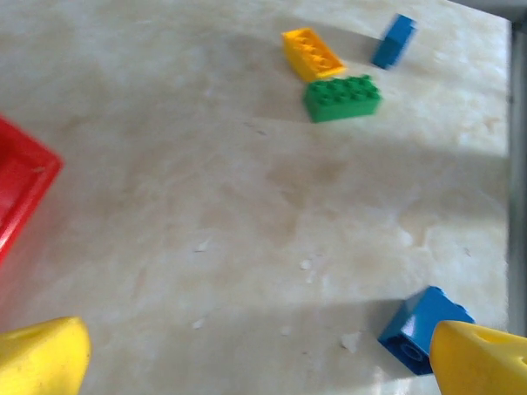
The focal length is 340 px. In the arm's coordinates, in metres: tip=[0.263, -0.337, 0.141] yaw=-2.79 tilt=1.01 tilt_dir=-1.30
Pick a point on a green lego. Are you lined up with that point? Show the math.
Green lego: at (334, 99)
Going straight down, the gripper lands at: (232, 381)
Offset right in the image ≈ 0.077 m
Offset up in the image ≈ 0.219 m
Image right, in the arm's axes = (cos(yaw), sin(yaw)) = (cos(-2.79), sin(-2.79)) = (-0.939, -0.344)
Image up, in the arm's axes = (-sin(yaw), cos(yaw)) = (0.344, -0.939)
Move = offset right × image right + offset up × image up = 0.077 × (-0.939, -0.344) + 0.219 × (0.344, -0.939) = (0.003, -0.232) m
Target = tip + move = (0.263, -0.337) + (0.003, -0.232) = (0.266, -0.569) m
Length of the move = √(0.003² + (-0.232)²) = 0.232 m
Lined up (within 0.02 m)? 0.232 ≥ 0.02, so no
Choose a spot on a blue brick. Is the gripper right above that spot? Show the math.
Blue brick: at (407, 336)
Going straight down, the gripper lands at: (232, 381)
Offset right in the image ≈ 0.097 m
Offset up in the image ≈ 0.022 m
Image right, in the arm's axes = (cos(yaw), sin(yaw)) = (cos(-2.79), sin(-2.79)) = (-0.939, -0.344)
Image up, in the arm's axes = (-sin(yaw), cos(yaw)) = (0.344, -0.939)
Move = offset right × image right + offset up × image up = 0.097 × (-0.939, -0.344) + 0.022 × (0.344, -0.939) = (-0.084, -0.054) m
Target = tip + move = (0.263, -0.337) + (-0.084, -0.054) = (0.179, -0.391) m
Length of the move = √((-0.084)² + (-0.054)²) = 0.100 m
Lined up (within 0.02 m)? 0.100 ≥ 0.02, so no
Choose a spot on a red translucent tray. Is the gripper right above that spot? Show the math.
Red translucent tray: at (22, 167)
Going straight down, the gripper lands at: (232, 381)
Offset right in the image ≈ -0.135 m
Offset up in the image ≈ 0.110 m
Image right, in the arm's axes = (cos(yaw), sin(yaw)) = (cos(-2.79), sin(-2.79)) = (-0.939, -0.344)
Image up, in the arm's axes = (-sin(yaw), cos(yaw)) = (0.344, -0.939)
Move = offset right × image right + offset up × image up = -0.135 × (-0.939, -0.344) + 0.110 × (0.344, -0.939) = (0.165, -0.057) m
Target = tip + move = (0.263, -0.337) + (0.165, -0.057) = (0.428, -0.394) m
Length of the move = √(0.165² + (-0.057)²) = 0.175 m
Lined up (within 0.02 m)? 0.175 ≥ 0.02, so no
